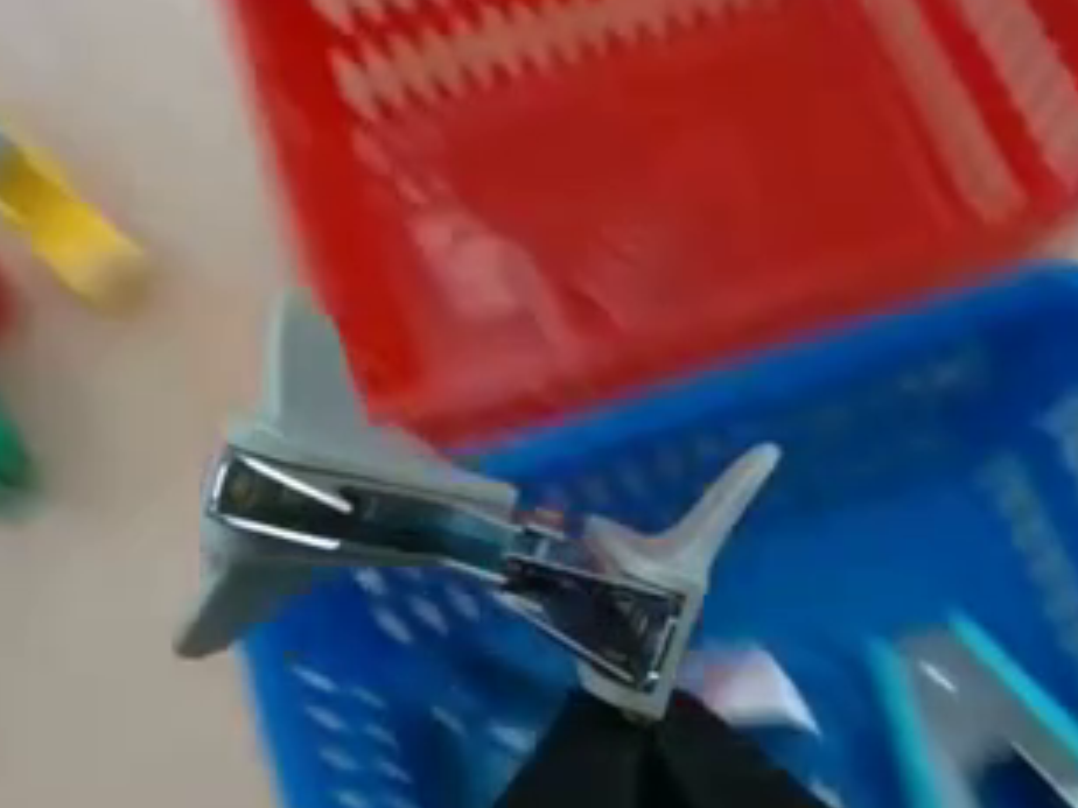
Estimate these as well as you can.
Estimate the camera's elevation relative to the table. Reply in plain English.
The lens's height over the table is 225 mm.
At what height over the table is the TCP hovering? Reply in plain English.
The tool tip's height over the table is 115 mm.
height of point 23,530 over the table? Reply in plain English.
Point 23,530 is 0 mm above the table.
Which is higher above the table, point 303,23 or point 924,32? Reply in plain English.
The one that's higher is point 303,23.
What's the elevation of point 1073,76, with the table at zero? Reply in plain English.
Relative to the table, the height of point 1073,76 is 43 mm.
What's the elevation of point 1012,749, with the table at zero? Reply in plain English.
Relative to the table, the height of point 1012,749 is 16 mm.
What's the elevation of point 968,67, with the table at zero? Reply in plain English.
Relative to the table, the height of point 968,67 is 22 mm.
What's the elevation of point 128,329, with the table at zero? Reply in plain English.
Relative to the table, the height of point 128,329 is 0 mm.
